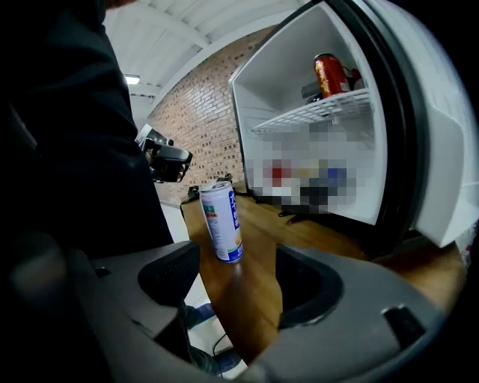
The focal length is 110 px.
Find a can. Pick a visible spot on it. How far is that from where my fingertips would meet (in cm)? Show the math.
Where the fingertips would meet: pixel (231, 242), depth ≈ 10.7 cm
Can: pixel (222, 221), depth ≈ 17.0 cm
Forward = object depth - fingertip depth = 17.0 - 10.7 = 6.3 cm
Right of the fingertips ≈ -1.8 cm
Down from the fingertips ≈ -0.3 cm
Distance = sqrt(forward^2 + right^2 + down^2) = sqrt(6.3^2 + (-1.8)^2 + (-0.3)^2) = 6.6 cm
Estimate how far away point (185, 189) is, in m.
2.164
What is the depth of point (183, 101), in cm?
150.0
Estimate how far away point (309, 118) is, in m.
0.284
